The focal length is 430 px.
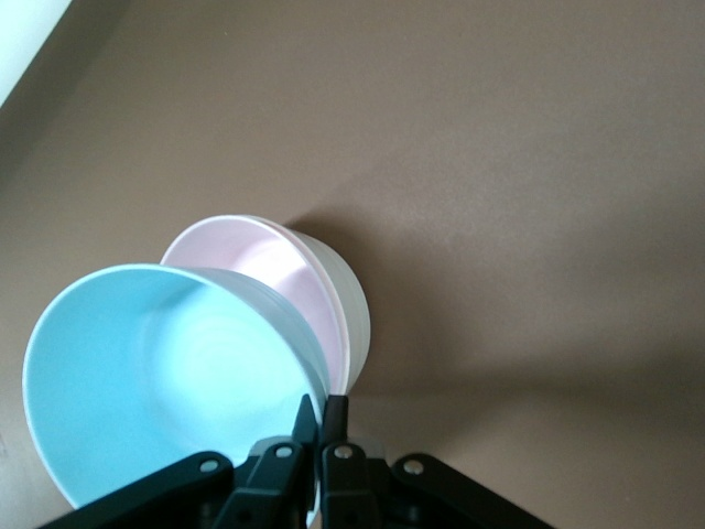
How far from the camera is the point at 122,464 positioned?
0.560 feet

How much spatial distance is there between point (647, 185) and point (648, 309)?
49 mm

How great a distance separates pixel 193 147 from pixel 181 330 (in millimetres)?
156

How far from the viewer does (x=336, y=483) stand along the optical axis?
0.102m

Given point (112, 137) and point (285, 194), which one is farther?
point (112, 137)

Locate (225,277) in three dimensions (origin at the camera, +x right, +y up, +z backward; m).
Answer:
(-0.044, -0.004, -0.143)

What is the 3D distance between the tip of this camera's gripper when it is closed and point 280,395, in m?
0.025

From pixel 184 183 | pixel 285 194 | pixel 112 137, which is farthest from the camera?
pixel 112 137

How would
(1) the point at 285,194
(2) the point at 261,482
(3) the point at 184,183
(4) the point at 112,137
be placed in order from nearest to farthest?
(2) the point at 261,482
(1) the point at 285,194
(3) the point at 184,183
(4) the point at 112,137

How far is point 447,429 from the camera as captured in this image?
0.212 m

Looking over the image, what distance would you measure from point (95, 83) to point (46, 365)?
27.4cm

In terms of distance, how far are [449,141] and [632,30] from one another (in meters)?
0.082

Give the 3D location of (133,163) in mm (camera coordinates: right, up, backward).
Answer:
(-165, 77, -316)

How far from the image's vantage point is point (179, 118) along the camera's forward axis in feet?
0.950

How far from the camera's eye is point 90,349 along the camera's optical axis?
16.0cm

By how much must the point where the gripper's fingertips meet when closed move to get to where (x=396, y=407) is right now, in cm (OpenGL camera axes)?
(3.2, -1.5, -6.1)

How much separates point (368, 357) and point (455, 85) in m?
0.144

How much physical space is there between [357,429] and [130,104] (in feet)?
0.921

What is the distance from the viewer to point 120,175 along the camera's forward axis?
0.324 metres

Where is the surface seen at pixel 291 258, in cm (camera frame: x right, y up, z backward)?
(-3.6, 0.4, -23.9)

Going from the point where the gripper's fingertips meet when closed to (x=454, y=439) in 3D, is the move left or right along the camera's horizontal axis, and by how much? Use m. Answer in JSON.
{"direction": "right", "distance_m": 0.060}

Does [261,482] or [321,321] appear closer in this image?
[261,482]

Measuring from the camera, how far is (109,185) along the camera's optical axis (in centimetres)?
33.2

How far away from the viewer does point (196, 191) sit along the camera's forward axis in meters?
0.286

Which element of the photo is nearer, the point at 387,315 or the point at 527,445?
the point at 527,445

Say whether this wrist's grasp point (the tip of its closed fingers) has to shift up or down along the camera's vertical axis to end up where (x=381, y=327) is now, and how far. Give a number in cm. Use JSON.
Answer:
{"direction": "up", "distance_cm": 2.7}

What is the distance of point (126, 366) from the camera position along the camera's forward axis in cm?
17.5
